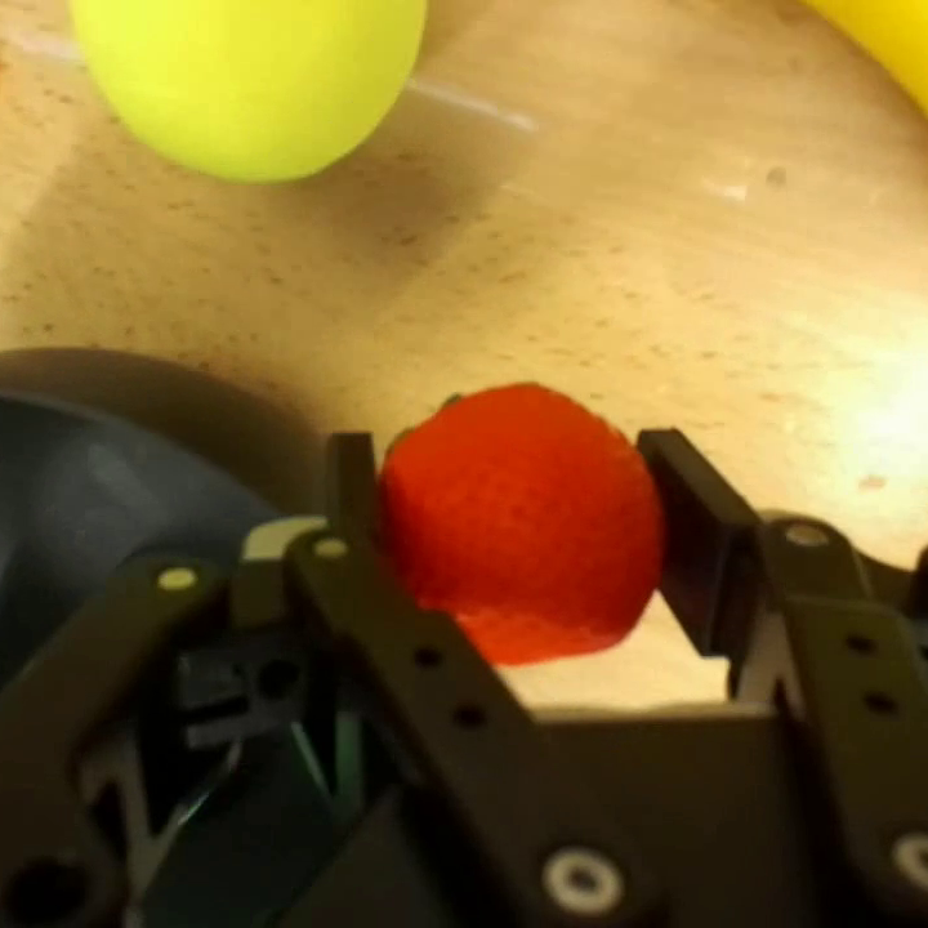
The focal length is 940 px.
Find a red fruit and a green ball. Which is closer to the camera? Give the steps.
Red fruit: at (525, 523), depth ≈ 13.6 cm
Green ball: at (250, 85), depth ≈ 15.8 cm
Depths: 13.6 < 15.8
Closer to the camera: red fruit
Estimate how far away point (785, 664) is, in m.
0.100
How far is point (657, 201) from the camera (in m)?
0.191
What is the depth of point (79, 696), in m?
0.098
